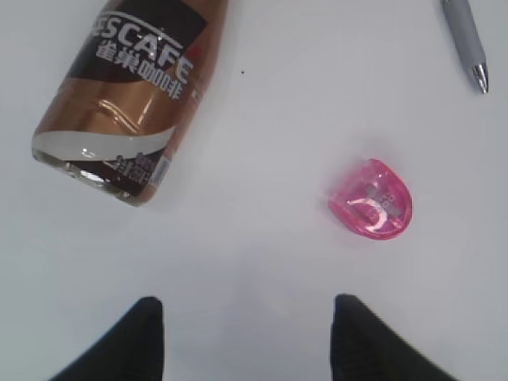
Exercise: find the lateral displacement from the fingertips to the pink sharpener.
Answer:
Right by 6.7cm.
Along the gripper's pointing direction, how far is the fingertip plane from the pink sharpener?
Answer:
13.1cm.
